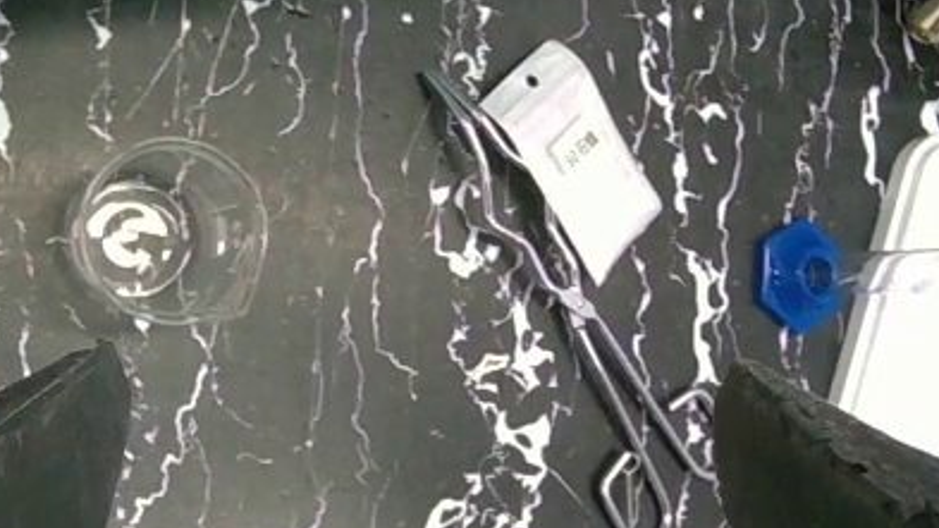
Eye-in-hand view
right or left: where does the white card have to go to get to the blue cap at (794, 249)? right
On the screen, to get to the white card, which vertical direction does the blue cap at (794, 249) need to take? up
